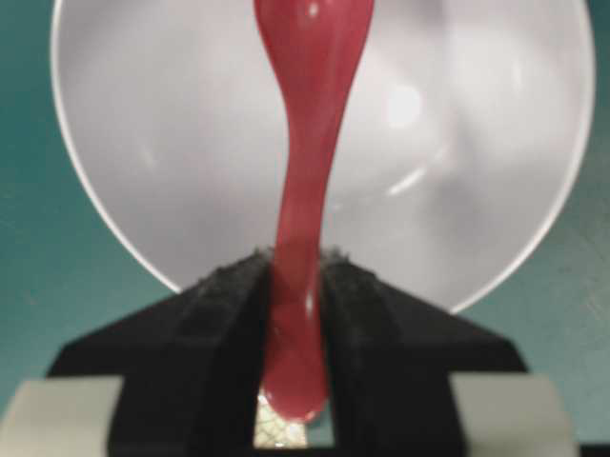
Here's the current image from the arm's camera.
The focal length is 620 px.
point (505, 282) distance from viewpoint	249 millimeters.
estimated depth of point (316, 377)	154 millimeters.
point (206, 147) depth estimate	228 millimeters.
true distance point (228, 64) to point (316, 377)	123 millimeters.
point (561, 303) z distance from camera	247 millimeters.
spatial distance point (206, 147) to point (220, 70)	28 millimeters.
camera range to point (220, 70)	223 millimeters.
